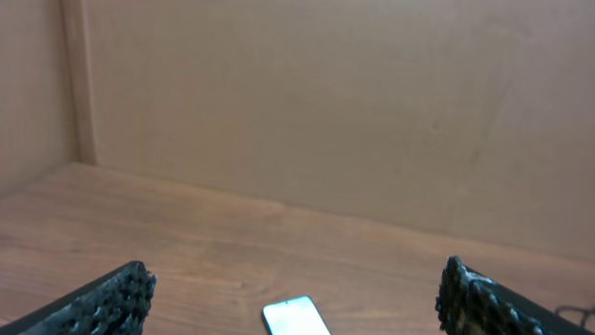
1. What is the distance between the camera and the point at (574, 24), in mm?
Close to 512 millimeters.
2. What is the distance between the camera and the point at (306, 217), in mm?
Close to 657 millimeters.
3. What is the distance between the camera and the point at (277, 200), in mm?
Close to 698 millimeters.
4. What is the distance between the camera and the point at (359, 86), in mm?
Close to 588 millimeters.
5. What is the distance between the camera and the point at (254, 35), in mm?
Close to 573 millimeters.
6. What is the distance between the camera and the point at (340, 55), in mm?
Close to 570 millimeters.
